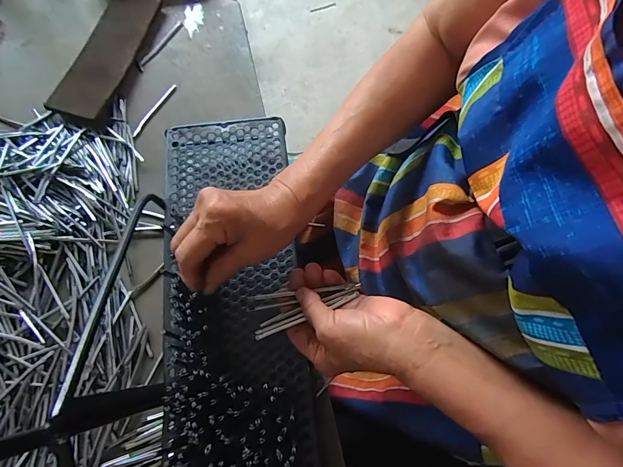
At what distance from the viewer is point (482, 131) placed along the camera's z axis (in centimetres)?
23.2

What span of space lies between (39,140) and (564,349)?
0.64 metres

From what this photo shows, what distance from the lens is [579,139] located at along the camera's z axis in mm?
162

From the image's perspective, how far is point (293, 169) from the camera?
1.117 ft

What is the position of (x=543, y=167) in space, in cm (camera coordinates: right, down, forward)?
(11.5, -3.3, 18.1)

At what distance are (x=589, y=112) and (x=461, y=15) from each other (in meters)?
0.17

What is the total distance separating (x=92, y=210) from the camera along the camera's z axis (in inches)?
18.89

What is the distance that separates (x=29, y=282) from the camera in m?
0.46

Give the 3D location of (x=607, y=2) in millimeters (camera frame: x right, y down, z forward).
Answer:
(135, -105, 166)

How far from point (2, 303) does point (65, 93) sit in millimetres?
298

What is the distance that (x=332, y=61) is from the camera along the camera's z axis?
1260mm

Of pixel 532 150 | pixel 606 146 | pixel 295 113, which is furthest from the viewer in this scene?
pixel 295 113

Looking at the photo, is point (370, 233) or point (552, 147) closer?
point (552, 147)

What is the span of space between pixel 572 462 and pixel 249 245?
27.2 cm

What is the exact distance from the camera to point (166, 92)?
560 millimetres

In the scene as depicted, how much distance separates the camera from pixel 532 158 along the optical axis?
0.603ft

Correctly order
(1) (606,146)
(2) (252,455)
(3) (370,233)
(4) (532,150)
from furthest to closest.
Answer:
(3) (370,233) > (2) (252,455) > (4) (532,150) > (1) (606,146)

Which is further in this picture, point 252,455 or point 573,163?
point 252,455

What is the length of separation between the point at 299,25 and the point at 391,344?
1323mm

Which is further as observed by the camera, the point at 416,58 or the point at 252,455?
the point at 416,58

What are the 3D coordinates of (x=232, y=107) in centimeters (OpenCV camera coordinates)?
(-12.2, -19.6, 56.9)

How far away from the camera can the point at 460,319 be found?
0.30m

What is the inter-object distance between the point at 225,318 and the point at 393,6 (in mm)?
1381
